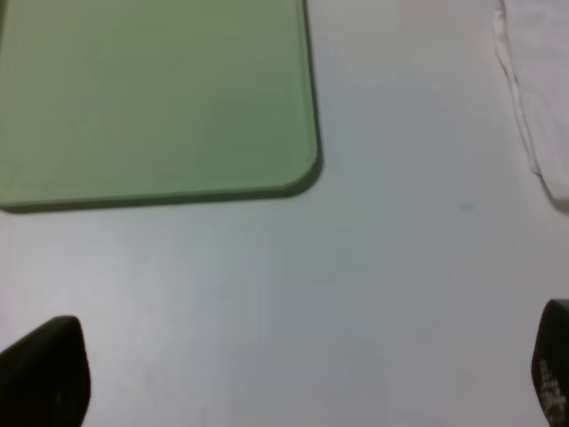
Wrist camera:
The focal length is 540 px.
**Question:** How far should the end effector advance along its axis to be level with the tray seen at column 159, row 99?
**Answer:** To be level with the tray seen at column 159, row 99, the gripper must still advance 13.1in.

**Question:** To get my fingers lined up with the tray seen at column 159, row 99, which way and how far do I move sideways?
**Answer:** To be in line with the tray seen at column 159, row 99, the fingertips should slide 4.2in left.

